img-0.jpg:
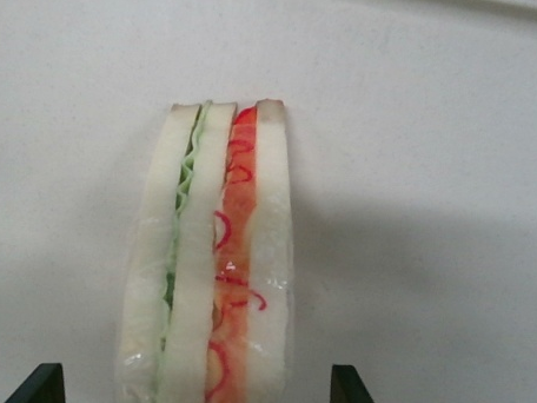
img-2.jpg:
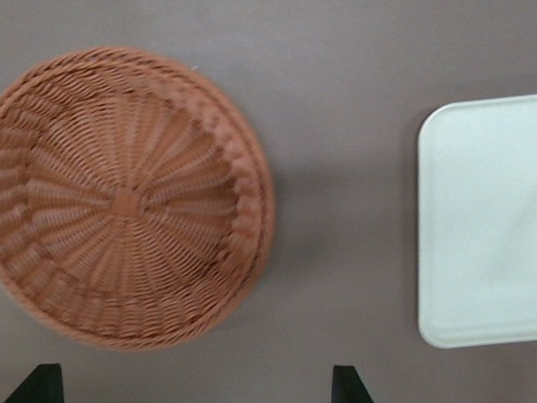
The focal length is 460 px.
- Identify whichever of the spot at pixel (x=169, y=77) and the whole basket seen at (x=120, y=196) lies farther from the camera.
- The whole basket seen at (x=120, y=196) is further.
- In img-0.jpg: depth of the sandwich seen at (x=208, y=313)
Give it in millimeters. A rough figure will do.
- I'd say 125 mm.
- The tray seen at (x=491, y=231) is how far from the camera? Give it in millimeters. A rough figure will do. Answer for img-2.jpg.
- Somewhere near 500 mm.
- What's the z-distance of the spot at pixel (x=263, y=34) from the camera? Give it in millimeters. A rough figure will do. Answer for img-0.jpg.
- 188 mm from the camera.
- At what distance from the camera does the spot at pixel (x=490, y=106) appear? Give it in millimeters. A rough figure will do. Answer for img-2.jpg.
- About 471 mm.
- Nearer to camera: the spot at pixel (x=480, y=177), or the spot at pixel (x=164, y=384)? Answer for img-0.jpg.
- The spot at pixel (x=164, y=384) is in front.
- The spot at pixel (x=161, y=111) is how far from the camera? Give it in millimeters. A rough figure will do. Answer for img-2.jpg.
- Close to 444 mm.
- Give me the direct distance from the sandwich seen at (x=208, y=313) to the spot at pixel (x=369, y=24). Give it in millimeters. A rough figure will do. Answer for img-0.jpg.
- I'd say 133 mm.
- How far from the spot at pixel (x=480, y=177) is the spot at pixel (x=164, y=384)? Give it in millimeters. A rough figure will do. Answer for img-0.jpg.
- 156 mm or so.
